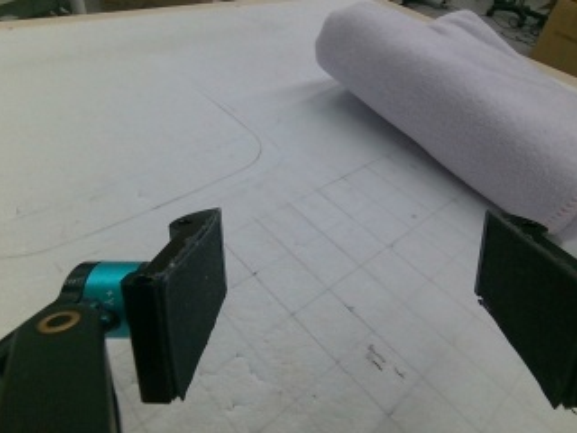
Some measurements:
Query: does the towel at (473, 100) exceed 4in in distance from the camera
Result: Yes.
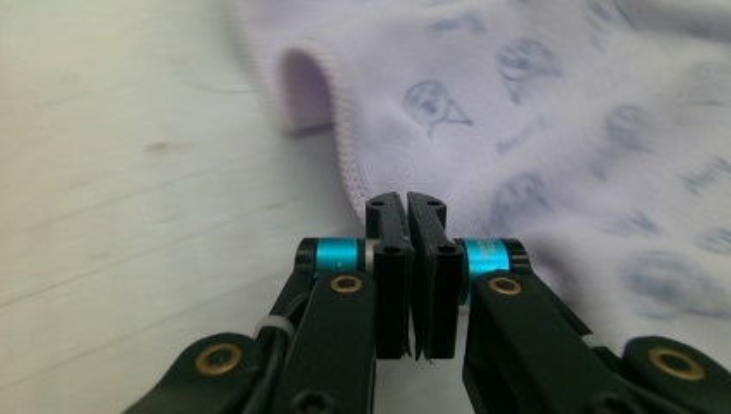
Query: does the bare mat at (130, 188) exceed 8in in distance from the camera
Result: No.
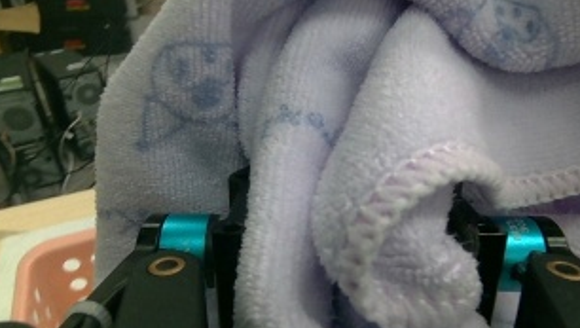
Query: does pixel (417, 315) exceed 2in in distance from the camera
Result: Yes.
